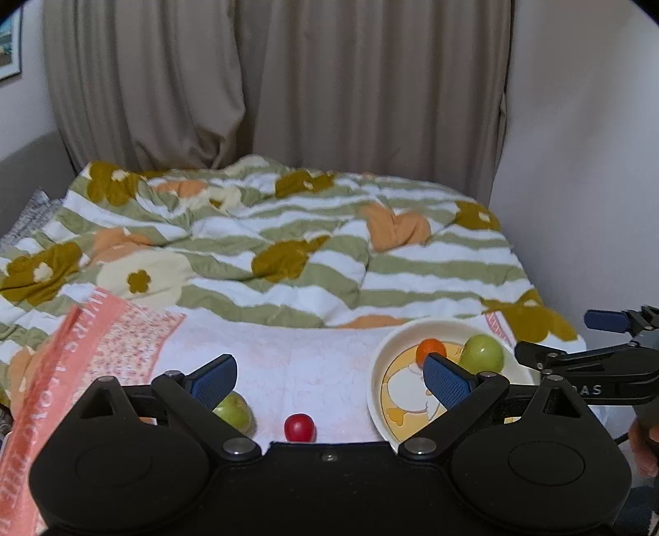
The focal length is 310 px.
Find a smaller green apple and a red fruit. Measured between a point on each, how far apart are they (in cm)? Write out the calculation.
Smaller green apple: pixel (236, 412), depth ≈ 25.9 cm
Red fruit: pixel (300, 428), depth ≈ 26.9 cm
Offset across the image ≈ 6.1 cm
Depth offset = 26.9 - 25.9 = 1.0 cm
Total distance = √(offset across the image² + depth offset²) = √(6.1² + 1.0²) = 6.2 cm
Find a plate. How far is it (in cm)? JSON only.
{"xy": [377, 371], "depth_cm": 31.7}
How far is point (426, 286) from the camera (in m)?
0.74
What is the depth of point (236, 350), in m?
0.36
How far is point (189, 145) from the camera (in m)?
1.15
